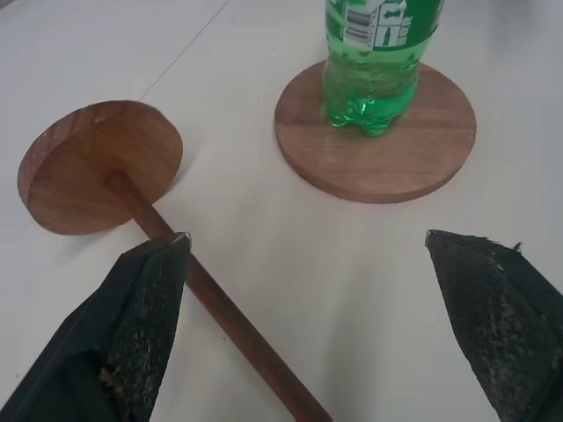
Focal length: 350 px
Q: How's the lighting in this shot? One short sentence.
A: The lighting is soft and fairly even, with only faint shadows.
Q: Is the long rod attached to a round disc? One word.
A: Yes
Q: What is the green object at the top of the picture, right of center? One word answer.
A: Bottle
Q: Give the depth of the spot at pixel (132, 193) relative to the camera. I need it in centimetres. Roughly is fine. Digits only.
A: 19
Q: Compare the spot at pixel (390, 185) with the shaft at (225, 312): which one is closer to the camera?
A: shaft at (225, 312)
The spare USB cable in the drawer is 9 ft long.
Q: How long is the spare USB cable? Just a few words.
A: 9 ft long
